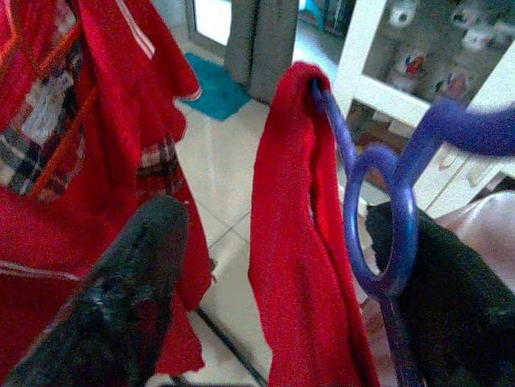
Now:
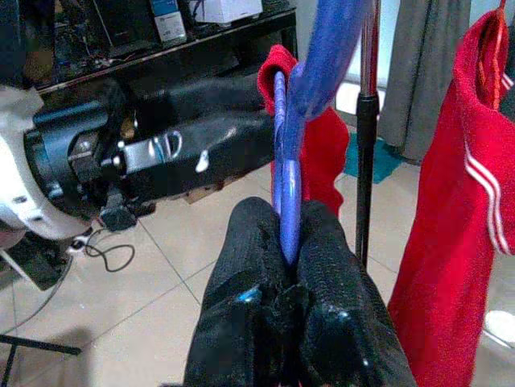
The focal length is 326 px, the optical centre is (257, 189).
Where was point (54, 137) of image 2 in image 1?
out of view
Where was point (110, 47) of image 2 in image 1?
out of view
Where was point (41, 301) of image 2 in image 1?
out of view
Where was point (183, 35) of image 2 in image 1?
out of view
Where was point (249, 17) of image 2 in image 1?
out of view
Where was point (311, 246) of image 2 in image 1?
on the gripper
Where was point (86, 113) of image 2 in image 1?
out of view
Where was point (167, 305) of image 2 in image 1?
out of view
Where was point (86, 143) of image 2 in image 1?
out of view
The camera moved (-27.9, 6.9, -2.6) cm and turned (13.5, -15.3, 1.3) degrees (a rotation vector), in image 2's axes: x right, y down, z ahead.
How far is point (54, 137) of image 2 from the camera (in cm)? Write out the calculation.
Match in image 1: out of view, so can't triangulate
Depth by eye ≈ 13.1 cm
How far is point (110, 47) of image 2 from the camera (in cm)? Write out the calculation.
Match in image 1: out of view, so can't triangulate
Depth by eye ≈ 107.8 cm
